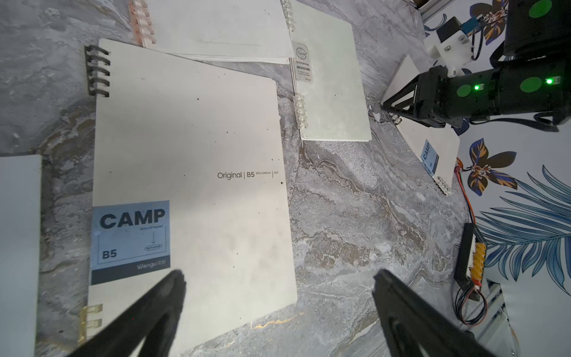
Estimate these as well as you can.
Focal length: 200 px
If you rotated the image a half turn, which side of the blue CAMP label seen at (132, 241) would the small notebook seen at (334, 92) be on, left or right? left
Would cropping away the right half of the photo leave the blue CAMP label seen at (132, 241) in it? yes
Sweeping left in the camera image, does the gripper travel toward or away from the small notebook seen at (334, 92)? away from
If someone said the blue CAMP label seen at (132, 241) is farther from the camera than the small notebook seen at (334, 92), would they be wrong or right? wrong
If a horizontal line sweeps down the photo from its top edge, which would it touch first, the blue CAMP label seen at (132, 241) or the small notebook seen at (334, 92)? the small notebook
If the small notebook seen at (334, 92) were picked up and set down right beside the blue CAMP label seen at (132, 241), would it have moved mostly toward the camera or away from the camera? toward the camera
